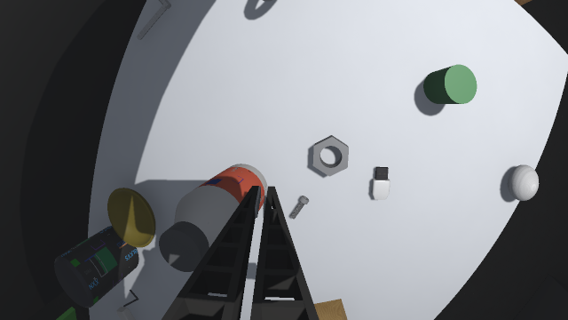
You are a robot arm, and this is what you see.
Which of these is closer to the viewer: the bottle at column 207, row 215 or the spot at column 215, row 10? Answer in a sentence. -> I'd say the bottle at column 207, row 215.
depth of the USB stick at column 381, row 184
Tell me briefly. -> 24.2 centimeters, roughly.
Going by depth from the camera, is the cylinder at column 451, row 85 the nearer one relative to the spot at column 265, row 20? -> yes
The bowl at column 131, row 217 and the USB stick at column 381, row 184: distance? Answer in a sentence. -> That's roughly 30.8 centimeters.
